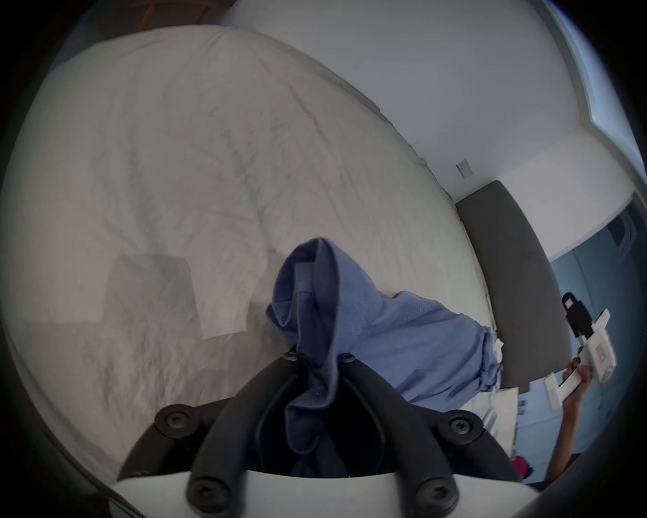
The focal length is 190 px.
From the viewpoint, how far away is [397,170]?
43.9cm

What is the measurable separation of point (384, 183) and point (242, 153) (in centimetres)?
26.6

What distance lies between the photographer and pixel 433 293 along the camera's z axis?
11.25 inches

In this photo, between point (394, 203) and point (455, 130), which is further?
point (455, 130)

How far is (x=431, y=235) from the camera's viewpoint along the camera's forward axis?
401mm

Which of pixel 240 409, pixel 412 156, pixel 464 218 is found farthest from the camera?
pixel 464 218

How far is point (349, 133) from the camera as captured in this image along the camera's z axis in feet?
1.089

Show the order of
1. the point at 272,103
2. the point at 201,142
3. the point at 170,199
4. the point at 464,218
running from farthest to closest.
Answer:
the point at 464,218, the point at 272,103, the point at 201,142, the point at 170,199

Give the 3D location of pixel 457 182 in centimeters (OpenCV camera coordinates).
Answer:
(111.2, -64.1, 125.9)

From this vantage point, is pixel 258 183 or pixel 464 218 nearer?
pixel 258 183

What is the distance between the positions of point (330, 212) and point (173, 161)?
143mm

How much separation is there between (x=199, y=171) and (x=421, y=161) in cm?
131.5

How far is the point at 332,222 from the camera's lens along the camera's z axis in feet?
0.588

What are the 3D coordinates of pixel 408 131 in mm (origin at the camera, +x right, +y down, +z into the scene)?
(570, -861, 1018)

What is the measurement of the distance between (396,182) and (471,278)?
0.561 metres

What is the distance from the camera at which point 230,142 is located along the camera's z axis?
0.442 feet

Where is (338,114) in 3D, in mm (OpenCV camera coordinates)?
(34, -331, 355)

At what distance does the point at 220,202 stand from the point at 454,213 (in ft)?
4.488

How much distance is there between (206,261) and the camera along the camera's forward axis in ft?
0.312

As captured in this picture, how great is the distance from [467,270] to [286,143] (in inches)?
30.39

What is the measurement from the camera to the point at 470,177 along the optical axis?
118.3 cm

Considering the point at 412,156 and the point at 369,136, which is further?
the point at 412,156

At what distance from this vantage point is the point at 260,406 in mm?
52
